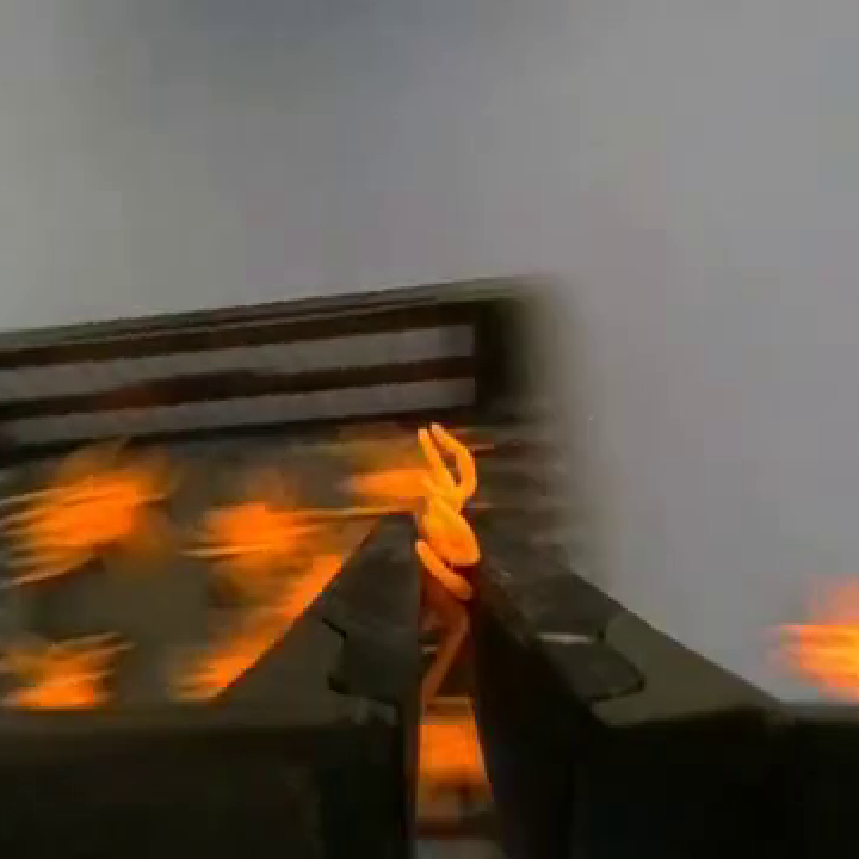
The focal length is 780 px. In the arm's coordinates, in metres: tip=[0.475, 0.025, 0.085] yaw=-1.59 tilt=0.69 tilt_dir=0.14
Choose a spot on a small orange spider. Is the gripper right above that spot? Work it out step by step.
Small orange spider: pixel (65, 669)
Going straight down, the gripper lands at: (447, 613)
Gap right in the image: about -0.093 m
Gap up in the image: about -0.013 m
Image right, in the arm's axes = (cos(yaw), sin(yaw)) = (cos(-1.59), sin(-1.59)) = (-0.019, -1.000)
Image up, in the arm's axes = (-sin(yaw), cos(yaw)) = (1.000, -0.019)
Move = gap right * image right + gap up * image up = -0.093 * (-0.019, -1.000) + (-0.013) * (1.000, -0.019) = (-0.011, 0.093) m
Goal = tip + move = (0.475, 0.025) + (-0.011, 0.093) = (0.464, 0.118) m
Length of the move = sqrt((-0.011)^2 + 0.093^2) = 0.094 m
Lined up (within 0.02 m)? 0.094 >= 0.02, so no
